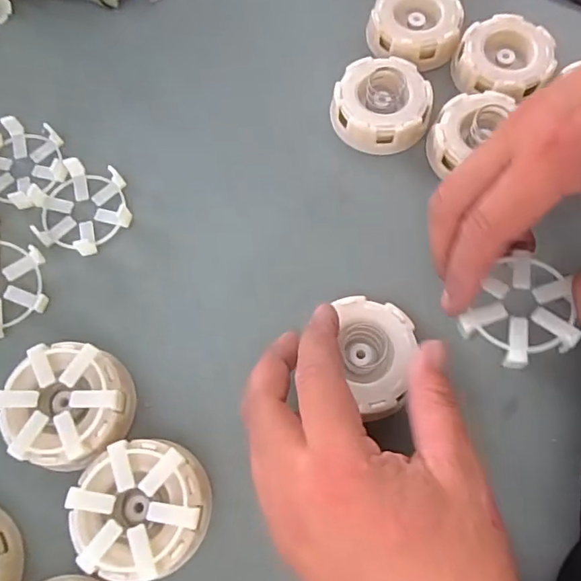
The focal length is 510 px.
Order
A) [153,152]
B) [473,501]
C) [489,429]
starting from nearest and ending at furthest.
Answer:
[473,501] < [489,429] < [153,152]

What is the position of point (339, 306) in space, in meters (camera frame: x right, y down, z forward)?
(0.026, 0.009, 0.273)

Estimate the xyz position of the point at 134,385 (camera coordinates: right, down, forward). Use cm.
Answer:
(-8.4, 5.1, 27.6)

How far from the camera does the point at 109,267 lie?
301mm

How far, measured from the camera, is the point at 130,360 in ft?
0.933

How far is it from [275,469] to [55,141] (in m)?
0.251

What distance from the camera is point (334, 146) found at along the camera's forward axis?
332mm

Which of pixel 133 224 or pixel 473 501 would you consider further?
pixel 133 224

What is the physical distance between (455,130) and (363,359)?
15.3 centimetres

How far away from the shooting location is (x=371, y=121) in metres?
0.311

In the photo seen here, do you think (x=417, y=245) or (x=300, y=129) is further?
(x=300, y=129)

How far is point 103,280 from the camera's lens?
298 mm

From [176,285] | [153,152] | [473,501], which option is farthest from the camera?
[153,152]

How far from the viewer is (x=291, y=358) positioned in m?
0.257

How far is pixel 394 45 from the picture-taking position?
1.118 ft

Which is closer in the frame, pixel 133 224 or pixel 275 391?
pixel 275 391

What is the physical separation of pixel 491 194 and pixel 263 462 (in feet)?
0.508

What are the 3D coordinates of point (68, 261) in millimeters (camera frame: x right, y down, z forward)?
(-131, -17, 302)

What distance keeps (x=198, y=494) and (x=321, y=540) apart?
0.074 meters

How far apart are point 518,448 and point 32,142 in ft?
1.120

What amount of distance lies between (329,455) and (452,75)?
10.81 inches

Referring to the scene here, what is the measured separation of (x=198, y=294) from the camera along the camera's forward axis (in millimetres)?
302

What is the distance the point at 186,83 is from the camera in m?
0.352
